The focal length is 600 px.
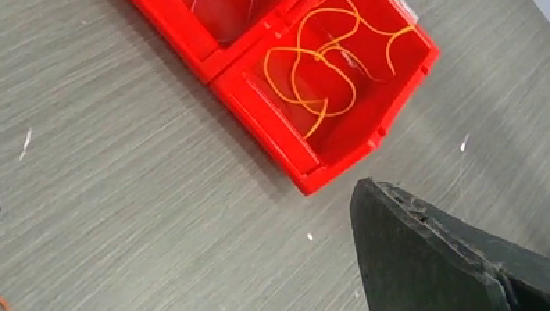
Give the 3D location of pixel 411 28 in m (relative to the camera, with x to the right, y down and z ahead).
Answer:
(0.118, -0.112, 0.540)

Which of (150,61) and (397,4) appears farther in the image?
(397,4)

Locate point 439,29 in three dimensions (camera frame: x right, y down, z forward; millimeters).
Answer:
(182, -142, 694)

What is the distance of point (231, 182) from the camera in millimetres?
485

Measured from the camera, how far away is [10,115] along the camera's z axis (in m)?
0.402

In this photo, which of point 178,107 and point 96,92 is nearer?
point 96,92

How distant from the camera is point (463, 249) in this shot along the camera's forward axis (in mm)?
101

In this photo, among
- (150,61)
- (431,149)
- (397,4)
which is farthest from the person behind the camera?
(431,149)

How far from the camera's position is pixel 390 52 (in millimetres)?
557

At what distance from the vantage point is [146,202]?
0.440m

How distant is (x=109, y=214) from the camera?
0.421m

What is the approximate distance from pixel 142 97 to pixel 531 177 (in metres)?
0.452

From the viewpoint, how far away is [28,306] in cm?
37.4

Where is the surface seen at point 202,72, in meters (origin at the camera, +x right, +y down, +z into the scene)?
(-0.058, -0.065, 0.463)

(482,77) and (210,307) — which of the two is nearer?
(210,307)

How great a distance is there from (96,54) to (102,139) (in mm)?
70

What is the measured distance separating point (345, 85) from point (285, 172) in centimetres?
13.4

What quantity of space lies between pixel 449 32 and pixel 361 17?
0.192m

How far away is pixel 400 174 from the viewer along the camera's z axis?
591 millimetres

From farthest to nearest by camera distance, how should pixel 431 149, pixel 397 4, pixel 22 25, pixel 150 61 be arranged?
1. pixel 431 149
2. pixel 397 4
3. pixel 150 61
4. pixel 22 25

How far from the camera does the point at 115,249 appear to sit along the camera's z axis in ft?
1.369

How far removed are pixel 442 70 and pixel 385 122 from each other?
0.222 meters

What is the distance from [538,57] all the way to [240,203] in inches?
19.19
